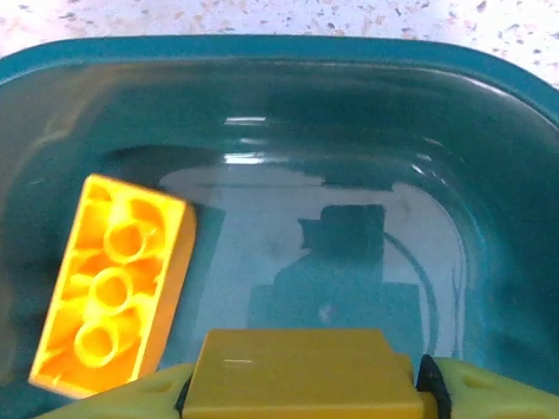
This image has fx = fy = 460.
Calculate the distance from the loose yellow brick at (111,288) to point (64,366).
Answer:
They're about 27 millimetres apart.
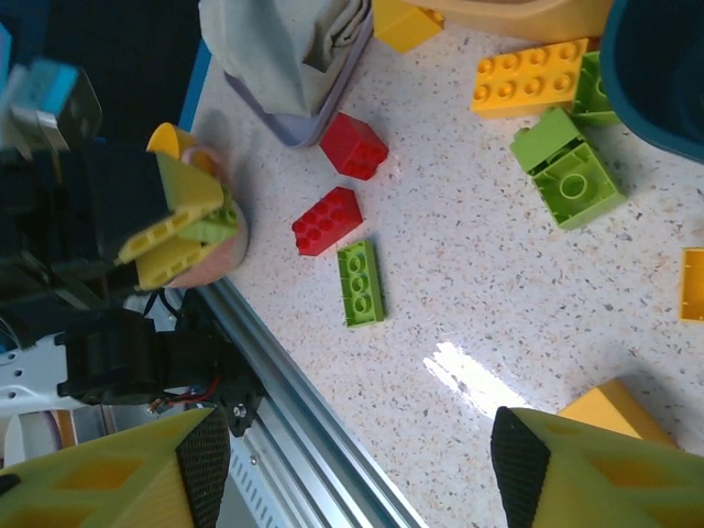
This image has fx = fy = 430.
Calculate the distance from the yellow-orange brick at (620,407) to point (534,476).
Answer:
They're about 152 millimetres apart.
